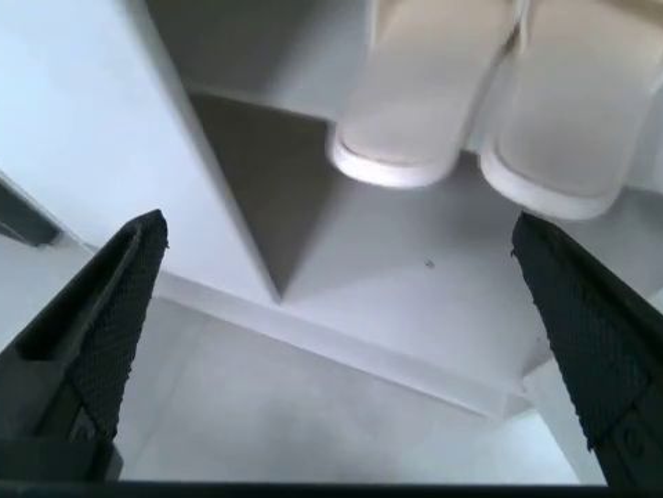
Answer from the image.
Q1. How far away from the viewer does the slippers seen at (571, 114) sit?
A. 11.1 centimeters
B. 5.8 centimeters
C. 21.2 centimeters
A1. C

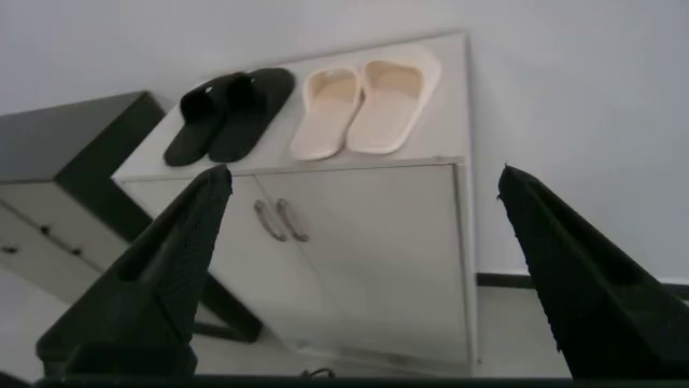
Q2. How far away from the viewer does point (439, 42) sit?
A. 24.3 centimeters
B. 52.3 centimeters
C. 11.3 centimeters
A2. B

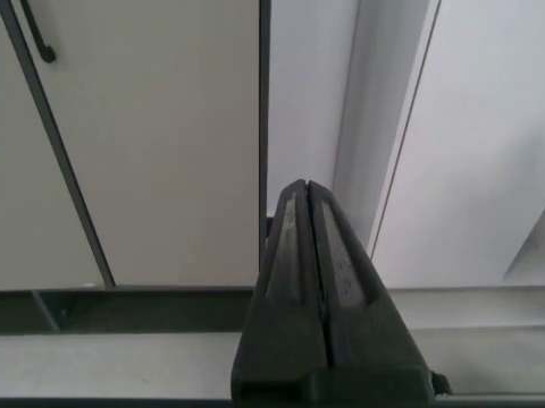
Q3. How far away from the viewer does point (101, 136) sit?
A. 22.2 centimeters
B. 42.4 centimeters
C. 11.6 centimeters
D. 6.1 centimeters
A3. B

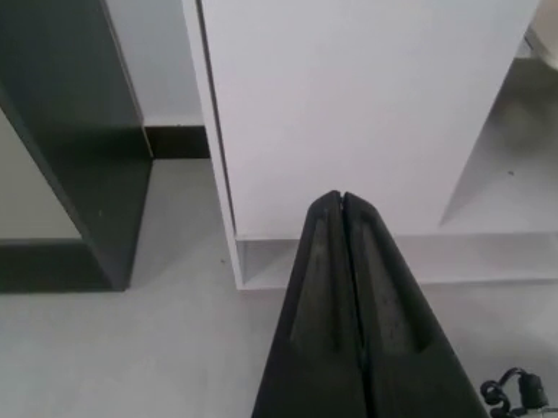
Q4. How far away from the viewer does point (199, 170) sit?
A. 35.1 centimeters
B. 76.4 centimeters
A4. B

